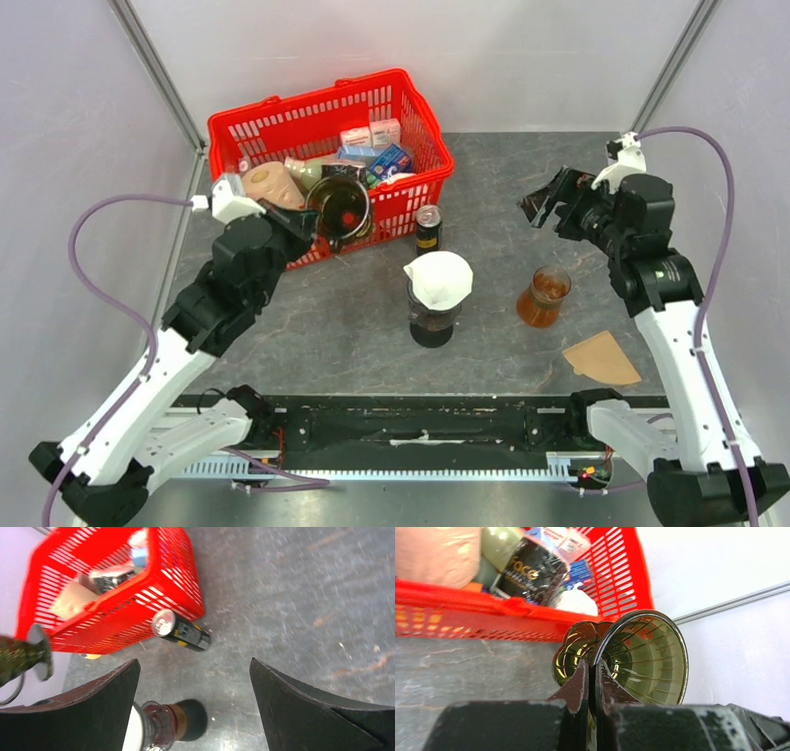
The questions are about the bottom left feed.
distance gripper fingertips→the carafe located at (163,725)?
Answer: 22.0 centimetres.
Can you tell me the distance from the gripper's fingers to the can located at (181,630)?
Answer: 24.1 centimetres.
